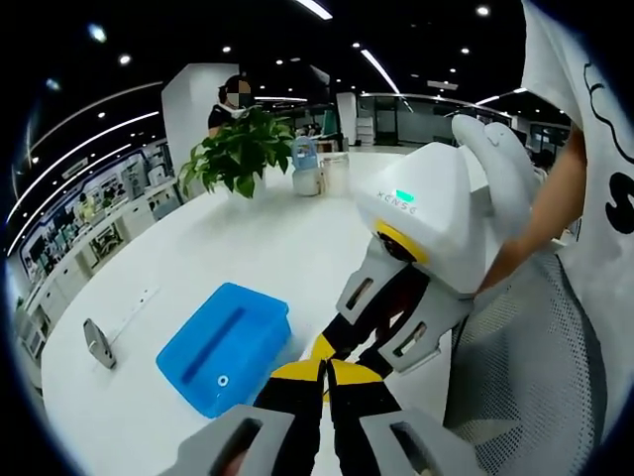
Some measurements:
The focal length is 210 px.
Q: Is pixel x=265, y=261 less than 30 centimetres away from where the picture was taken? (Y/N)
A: N
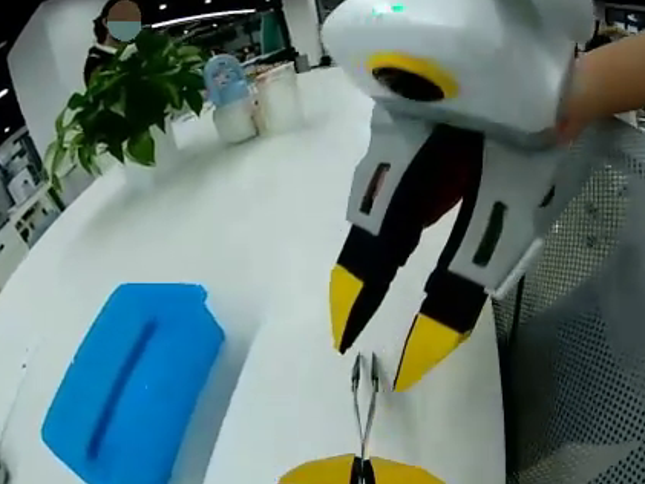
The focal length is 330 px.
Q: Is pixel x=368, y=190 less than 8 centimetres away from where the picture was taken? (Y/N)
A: N
